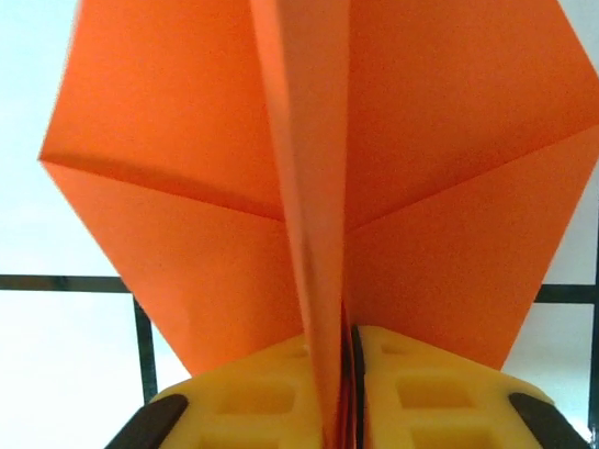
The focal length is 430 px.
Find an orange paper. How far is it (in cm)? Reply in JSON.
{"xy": [225, 116], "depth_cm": 7.5}
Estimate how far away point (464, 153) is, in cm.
7.7
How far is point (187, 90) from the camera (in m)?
0.075
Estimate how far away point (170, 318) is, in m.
0.085
